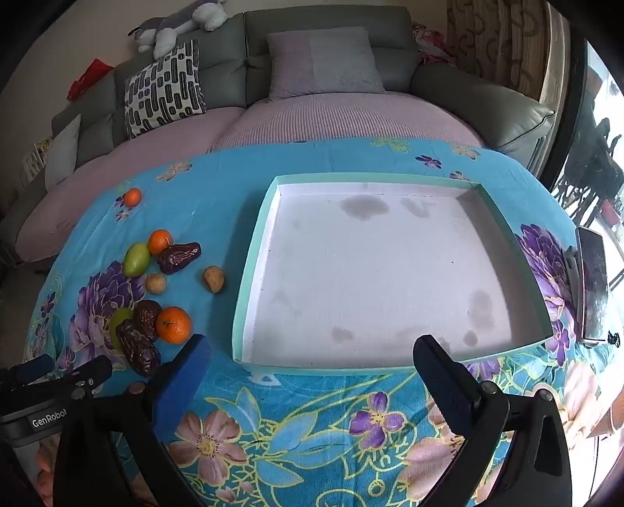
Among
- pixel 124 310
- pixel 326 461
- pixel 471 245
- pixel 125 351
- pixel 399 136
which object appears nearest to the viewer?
pixel 326 461

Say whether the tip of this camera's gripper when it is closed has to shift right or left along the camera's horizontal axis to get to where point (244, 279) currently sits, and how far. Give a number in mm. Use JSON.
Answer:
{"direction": "left", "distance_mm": 59}

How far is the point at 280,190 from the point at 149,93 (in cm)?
91.6

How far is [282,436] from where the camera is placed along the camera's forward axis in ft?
0.484

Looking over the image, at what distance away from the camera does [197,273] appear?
0.822 feet

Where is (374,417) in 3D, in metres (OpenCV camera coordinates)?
(0.048, 0.113, 0.152)

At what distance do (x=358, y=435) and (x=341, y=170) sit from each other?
1.135 feet

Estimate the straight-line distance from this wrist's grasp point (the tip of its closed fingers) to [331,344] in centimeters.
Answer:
7.1

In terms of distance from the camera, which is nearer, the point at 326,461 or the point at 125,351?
the point at 326,461

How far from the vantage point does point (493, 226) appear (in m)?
0.246

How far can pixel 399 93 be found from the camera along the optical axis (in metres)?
0.724

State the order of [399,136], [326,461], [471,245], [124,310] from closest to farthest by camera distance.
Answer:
[326,461], [124,310], [471,245], [399,136]

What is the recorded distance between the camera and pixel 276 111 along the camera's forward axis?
22.62 inches

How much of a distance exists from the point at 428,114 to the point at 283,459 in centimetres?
78.2

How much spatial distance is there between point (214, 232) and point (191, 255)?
49 millimetres

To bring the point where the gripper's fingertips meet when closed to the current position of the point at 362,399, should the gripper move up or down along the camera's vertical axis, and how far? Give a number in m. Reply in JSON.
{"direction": "down", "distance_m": 0.065}

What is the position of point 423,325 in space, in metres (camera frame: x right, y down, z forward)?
(0.101, 0.051, 0.194)

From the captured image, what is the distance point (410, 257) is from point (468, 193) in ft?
0.540

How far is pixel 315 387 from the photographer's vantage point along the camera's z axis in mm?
172

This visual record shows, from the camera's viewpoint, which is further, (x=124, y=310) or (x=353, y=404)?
(x=124, y=310)

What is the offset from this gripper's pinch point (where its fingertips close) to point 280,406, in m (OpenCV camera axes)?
(-0.025, 0.071, 0.034)

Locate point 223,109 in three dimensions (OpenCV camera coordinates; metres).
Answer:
(-0.361, -0.660, 0.782)

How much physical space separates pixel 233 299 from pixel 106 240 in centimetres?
31.0

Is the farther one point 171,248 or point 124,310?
point 171,248

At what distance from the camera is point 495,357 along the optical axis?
0.503ft

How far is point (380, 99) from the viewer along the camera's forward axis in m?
0.595

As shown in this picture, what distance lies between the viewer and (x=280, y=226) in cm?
28.0
